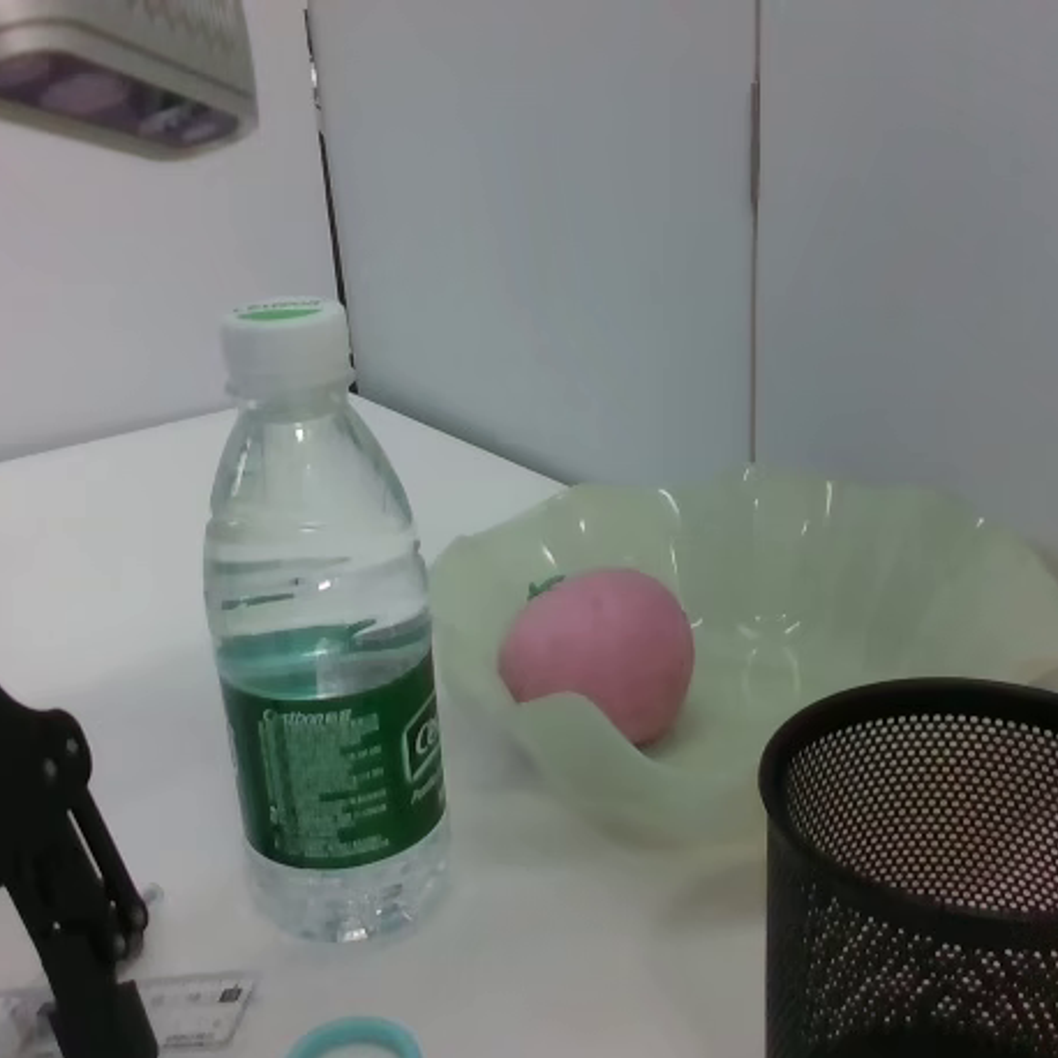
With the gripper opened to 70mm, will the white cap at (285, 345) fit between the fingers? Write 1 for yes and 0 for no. 1
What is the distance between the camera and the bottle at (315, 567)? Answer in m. 0.357m.
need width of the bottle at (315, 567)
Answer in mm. 57mm.
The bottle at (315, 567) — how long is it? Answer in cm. 17.8cm.
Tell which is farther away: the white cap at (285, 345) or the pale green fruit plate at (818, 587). The pale green fruit plate.
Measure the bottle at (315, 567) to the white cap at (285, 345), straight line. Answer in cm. 5.7cm.
